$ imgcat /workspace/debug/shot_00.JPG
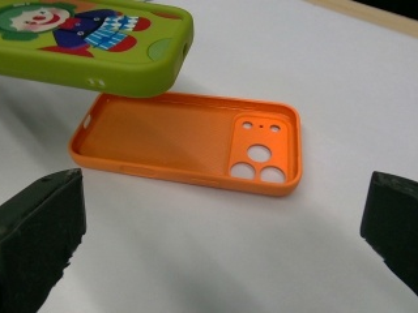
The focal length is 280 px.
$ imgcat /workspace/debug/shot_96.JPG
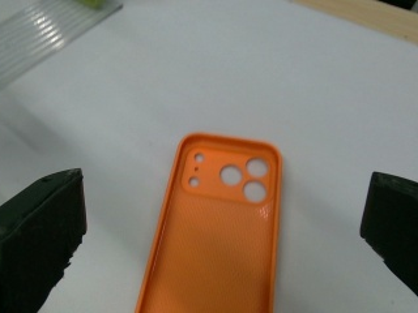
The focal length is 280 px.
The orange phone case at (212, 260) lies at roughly 0.177 m from the camera.
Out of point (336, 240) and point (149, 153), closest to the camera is point (336, 240).
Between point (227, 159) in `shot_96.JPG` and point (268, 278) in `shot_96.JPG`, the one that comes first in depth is point (268, 278) in `shot_96.JPG`.
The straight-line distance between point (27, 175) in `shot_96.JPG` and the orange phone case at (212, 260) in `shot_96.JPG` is 0.154 m.
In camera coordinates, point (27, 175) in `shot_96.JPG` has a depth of 0.211 m.
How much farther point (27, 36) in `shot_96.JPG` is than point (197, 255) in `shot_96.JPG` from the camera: 0.122 m.
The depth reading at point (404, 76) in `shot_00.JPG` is 0.256 m.
